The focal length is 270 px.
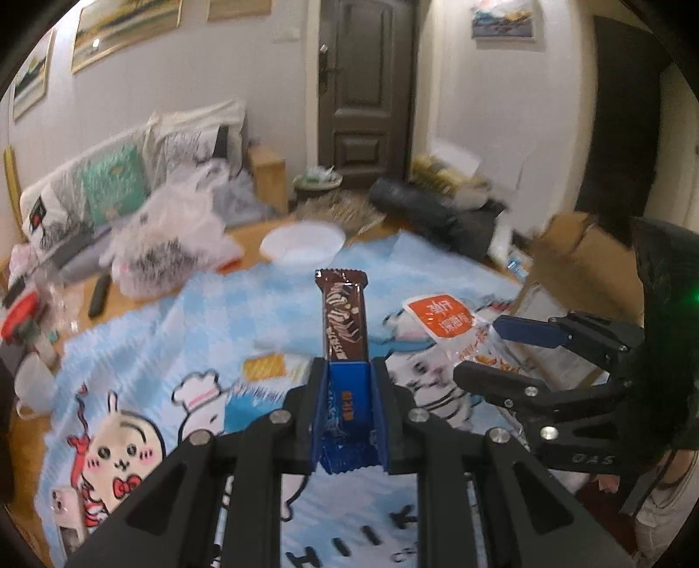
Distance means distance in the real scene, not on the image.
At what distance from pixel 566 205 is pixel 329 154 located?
171.9 centimetres

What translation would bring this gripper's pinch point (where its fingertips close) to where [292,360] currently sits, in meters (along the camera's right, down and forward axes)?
(-0.054, 0.028, 0.121)

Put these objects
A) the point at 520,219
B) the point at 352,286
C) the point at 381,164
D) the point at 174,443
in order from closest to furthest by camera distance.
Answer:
the point at 352,286
the point at 174,443
the point at 520,219
the point at 381,164

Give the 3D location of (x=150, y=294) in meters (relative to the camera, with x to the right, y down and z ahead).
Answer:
(-0.333, -0.003, 0.359)

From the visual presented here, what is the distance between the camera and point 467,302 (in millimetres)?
385

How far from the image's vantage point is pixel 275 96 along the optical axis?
4.092 ft

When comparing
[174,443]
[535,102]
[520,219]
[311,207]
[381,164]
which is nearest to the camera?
[174,443]

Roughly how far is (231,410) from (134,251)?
29.0cm

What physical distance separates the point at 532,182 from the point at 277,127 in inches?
64.22

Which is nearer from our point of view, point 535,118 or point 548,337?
point 548,337

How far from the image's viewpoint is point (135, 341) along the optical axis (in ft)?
0.938

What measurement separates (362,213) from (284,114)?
4.305ft

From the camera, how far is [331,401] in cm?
11.0

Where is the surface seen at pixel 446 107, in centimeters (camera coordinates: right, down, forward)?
(78.0, -150.6, 164.6)

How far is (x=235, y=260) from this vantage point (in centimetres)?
46.1

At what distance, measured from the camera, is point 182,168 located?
43.16 inches

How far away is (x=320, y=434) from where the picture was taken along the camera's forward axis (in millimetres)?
79

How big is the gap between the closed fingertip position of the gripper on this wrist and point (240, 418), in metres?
0.140

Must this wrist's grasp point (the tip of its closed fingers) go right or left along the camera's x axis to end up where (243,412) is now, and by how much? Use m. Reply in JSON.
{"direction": "left", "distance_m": 0.091}

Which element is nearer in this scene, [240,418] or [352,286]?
[352,286]

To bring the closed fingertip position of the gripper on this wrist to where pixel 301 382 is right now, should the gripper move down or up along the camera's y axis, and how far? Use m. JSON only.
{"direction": "down", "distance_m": 0.044}

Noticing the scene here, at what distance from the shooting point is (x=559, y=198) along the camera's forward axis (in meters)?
1.122

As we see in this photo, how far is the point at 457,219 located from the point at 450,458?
0.435 m

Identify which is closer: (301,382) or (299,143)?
(301,382)

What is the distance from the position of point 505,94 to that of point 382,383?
6.539 ft

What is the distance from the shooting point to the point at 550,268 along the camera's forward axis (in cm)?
22.0

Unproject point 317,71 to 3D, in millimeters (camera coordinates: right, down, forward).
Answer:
(-198, -1422, 1238)
